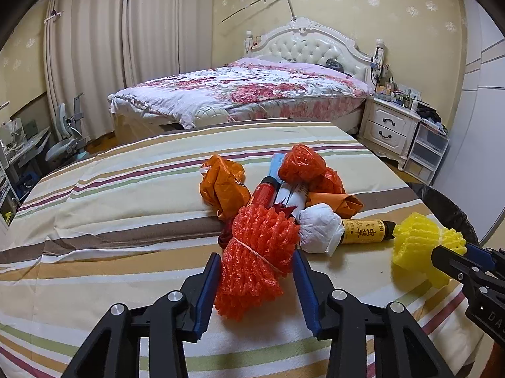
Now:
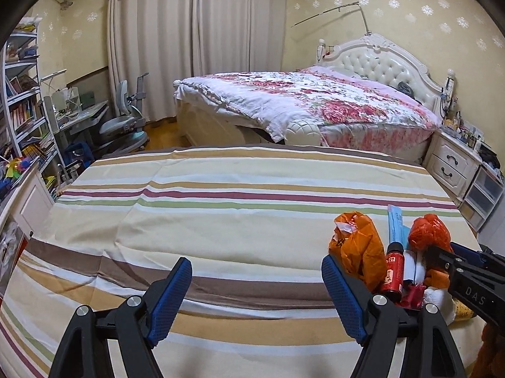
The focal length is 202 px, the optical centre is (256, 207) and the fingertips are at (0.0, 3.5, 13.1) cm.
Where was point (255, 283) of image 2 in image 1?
[140, 228]
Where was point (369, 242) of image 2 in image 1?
[218, 173]
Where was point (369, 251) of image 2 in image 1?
[219, 180]
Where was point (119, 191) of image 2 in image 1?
[57, 194]
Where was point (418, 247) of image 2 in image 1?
[288, 178]
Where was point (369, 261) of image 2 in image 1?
[220, 188]
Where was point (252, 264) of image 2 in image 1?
[142, 216]
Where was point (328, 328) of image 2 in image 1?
[191, 254]
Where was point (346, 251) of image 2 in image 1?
[202, 186]
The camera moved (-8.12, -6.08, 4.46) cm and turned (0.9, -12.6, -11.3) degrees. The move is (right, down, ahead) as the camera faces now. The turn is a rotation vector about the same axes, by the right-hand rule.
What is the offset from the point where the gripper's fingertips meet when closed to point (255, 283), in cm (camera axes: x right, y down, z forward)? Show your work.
Same point in image 1: (140, 228)
Lens distortion: large, but it has little effect on this depth
With the camera's turn undone = (140, 228) rotated by (-0.9, 12.6, 11.3) degrees = (191, 212)
Parallax in y = 212 - 283 = -71 px
Pixels from centre = 212 - 207 = 5 px
Depth = (focal length * move down - pixels from centre * move ahead) / parallax = (202 * (-6.08) - 5 * 4.46) / (-71) = (-1228.16 - 22.3) / (-71) = -1250.46 / (-71) = 17.6 cm
Right of the camera ~ -0.1 cm
Down from the camera ~ 6.9 cm
From the fingertips = (right, down, depth) - fingertips = (-0.1, 6.9, 17.6) - (0.0, 3.5, 13.1) = (-0.1, 3.4, 4.5) cm
If I closed now, would that point be between the fingertips? no
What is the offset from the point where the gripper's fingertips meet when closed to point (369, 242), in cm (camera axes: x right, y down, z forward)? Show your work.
Same point in image 1: (218, 173)
Lens distortion: too large to triangulate
Estimated depth ~ 14.6 cm
Right of the camera ~ 9.4 cm
Down from the camera ~ 2.9 cm
From the fingertips = (right, down, depth) - fingertips = (9.4, 2.9, 14.6) - (0.0, 3.5, 13.1) = (9.4, -0.6, 1.5) cm
If I closed now, would that point be between the fingertips? no
